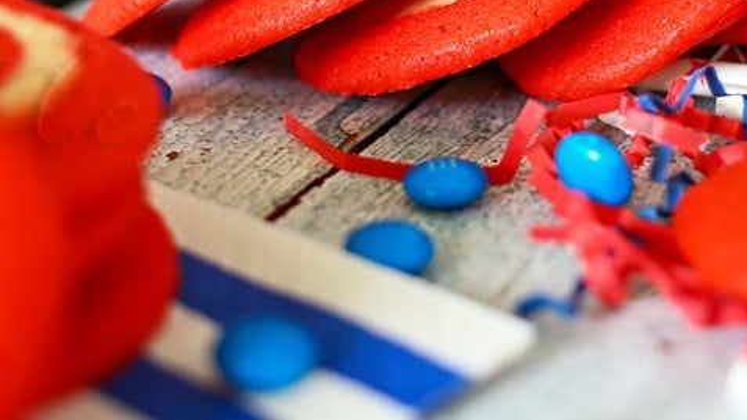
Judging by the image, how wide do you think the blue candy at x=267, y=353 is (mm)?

15

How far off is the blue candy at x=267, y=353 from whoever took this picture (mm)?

301

